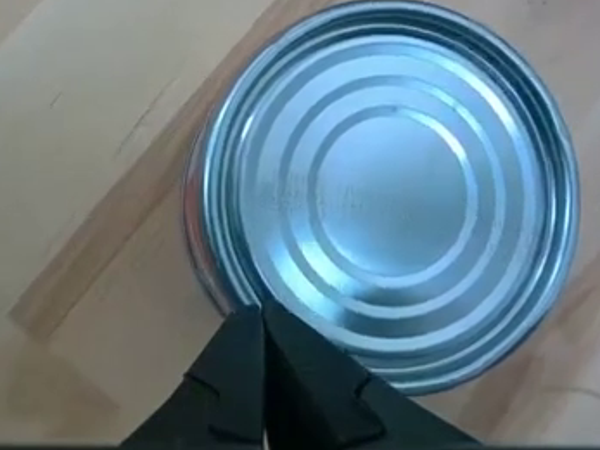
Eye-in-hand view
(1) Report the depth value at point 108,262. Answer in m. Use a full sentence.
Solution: Point 108,262 lies at roughly 0.123 m from the camera.
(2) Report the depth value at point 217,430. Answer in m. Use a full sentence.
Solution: Point 217,430 lies at roughly 0.060 m from the camera.
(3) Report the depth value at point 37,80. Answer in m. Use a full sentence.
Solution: Point 37,80 lies at roughly 0.118 m from the camera.
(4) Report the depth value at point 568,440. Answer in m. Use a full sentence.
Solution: Point 568,440 lies at roughly 0.154 m from the camera.
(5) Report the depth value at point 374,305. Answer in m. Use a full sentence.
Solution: Point 374,305 lies at roughly 0.119 m from the camera.
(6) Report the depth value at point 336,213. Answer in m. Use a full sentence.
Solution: Point 336,213 lies at roughly 0.117 m from the camera.
